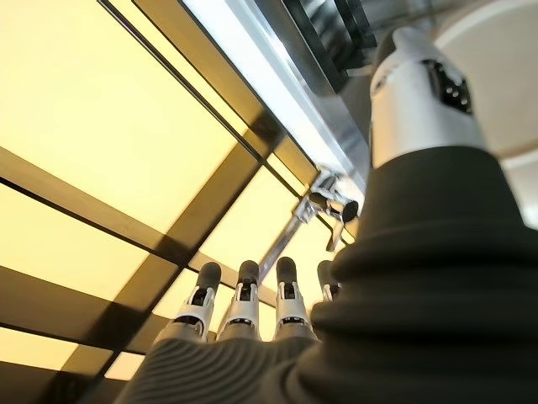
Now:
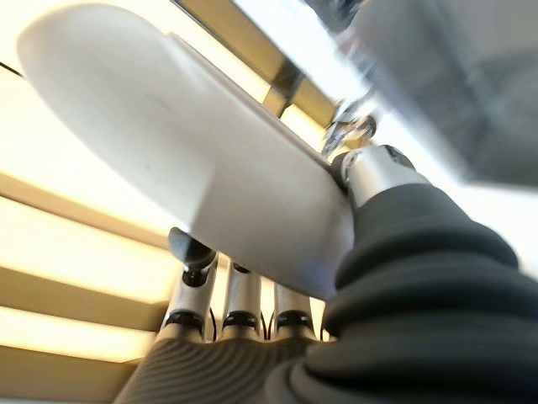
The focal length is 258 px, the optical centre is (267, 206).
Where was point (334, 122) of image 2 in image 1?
[306, 200]
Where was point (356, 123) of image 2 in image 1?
[328, 214]
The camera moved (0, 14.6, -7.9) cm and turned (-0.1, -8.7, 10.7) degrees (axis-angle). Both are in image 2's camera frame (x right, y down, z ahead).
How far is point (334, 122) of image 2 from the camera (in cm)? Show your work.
Same point in image 1: (306, 200)
Lens distortion: small
With the camera's turn undone = (306, 200) rotated by (0.1, 8.7, -10.7) degrees = (345, 188)
Shift in y = 188 − 122 = 66 px
Pixels from centre = 188 − 206 = -18 px
Depth = (focal length × move down − pixels from centre × move ahead) / shift = (258 × 14.6 − (-18) × (-7.9)) / 66 = (3766.8 − 142.2) / 66 = 3624.6 / 66 = 54.9 cm
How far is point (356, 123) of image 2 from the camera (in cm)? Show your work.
Same point in image 1: (328, 214)
Lens distortion: small
With the camera's turn undone = (328, 214) rotated by (0.1, 8.7, -10.7) degrees = (371, 198)
Shift in y = 198 − 123 = 75 px
Pixels from centre = 198 − 206 = -8 px
Depth = (focal length × move down − pixels from centre × move ahead) / shift = (258 × 14.6 − (-8) × (-7.9)) / 75 = (3766.8 − 63.2) / 75 = 3703.6 / 75 = 49.4 cm
